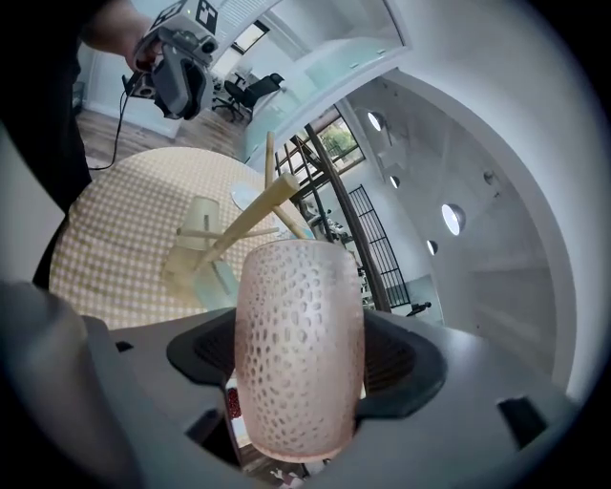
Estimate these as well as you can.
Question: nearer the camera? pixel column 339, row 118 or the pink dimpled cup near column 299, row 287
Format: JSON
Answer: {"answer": "pink dimpled cup near column 299, row 287"}

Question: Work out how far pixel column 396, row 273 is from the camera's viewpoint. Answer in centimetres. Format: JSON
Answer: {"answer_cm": 544.3}

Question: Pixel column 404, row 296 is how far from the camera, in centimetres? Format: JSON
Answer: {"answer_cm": 512.2}

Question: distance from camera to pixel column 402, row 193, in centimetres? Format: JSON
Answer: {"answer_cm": 531.3}

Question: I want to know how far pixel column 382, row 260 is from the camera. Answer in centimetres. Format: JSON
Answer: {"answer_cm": 593.6}

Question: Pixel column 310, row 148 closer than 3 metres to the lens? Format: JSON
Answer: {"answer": false}

